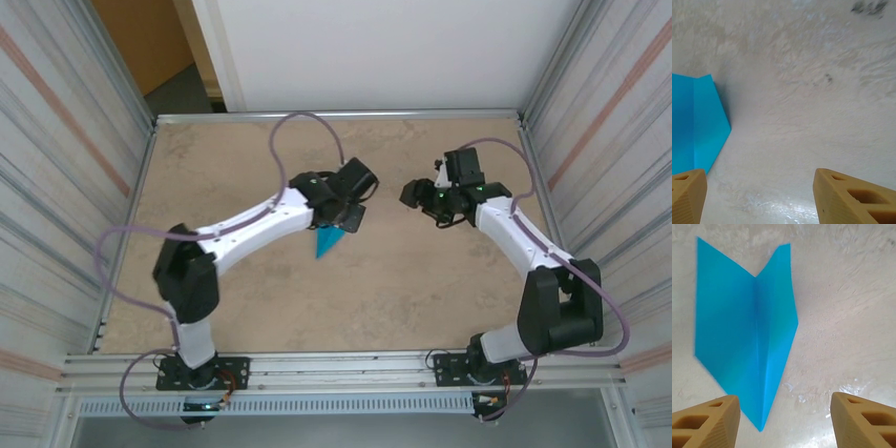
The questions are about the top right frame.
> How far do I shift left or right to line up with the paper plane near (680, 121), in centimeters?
11.9 cm left.
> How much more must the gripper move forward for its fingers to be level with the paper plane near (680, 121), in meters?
About 0.166 m.
